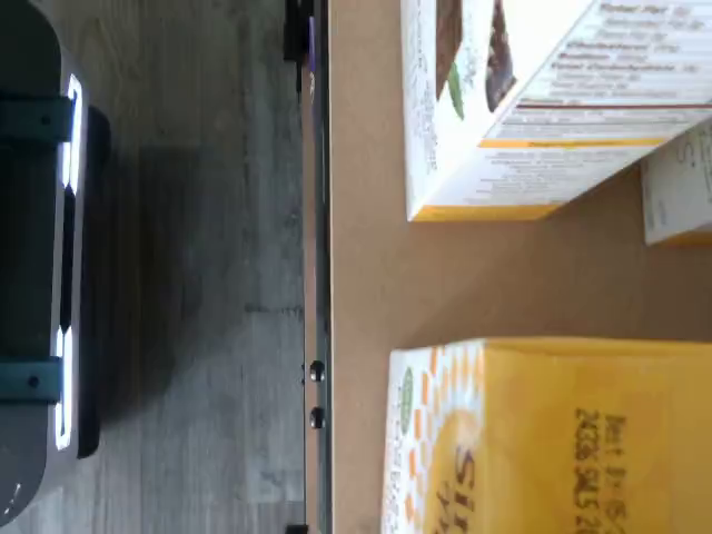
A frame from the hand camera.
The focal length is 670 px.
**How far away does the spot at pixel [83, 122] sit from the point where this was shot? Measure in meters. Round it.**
0.71 meters

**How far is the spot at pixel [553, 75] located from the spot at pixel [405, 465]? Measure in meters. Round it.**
0.11 meters

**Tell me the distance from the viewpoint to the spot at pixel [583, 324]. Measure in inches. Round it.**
10 inches

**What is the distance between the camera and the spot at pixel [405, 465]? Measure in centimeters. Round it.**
19 centimeters

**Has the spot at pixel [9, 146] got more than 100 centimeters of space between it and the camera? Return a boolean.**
false

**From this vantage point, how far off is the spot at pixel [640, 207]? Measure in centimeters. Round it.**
26 centimeters

